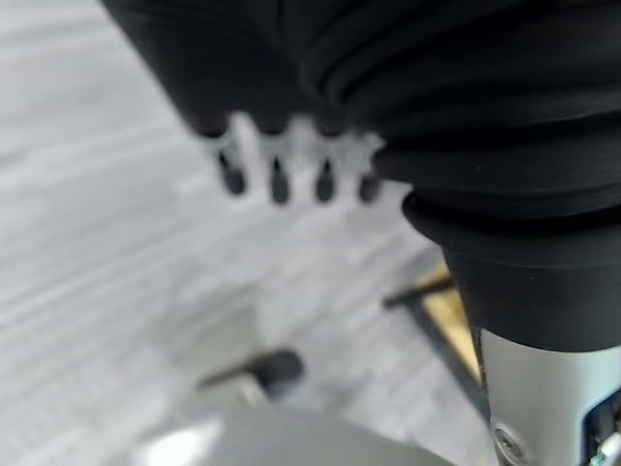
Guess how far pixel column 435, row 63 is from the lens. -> Around 0.060 metres.
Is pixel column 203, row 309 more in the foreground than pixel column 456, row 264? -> no
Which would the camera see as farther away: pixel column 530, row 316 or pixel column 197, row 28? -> Pixel column 530, row 316, I'd say.
